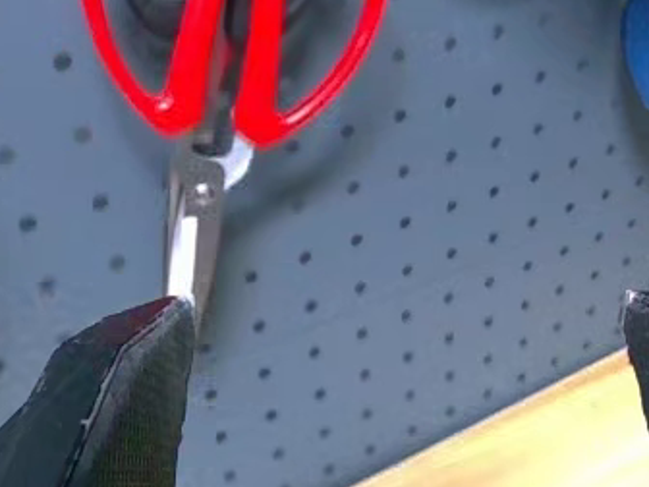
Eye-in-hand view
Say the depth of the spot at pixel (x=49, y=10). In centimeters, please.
23.5 cm
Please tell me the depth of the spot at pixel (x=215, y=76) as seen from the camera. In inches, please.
9.0 in
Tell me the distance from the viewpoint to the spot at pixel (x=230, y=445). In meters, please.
0.351 m
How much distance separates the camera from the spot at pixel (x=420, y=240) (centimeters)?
34.6 cm
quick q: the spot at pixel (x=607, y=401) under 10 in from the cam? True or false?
false
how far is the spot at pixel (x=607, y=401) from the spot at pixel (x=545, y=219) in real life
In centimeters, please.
10.8 cm
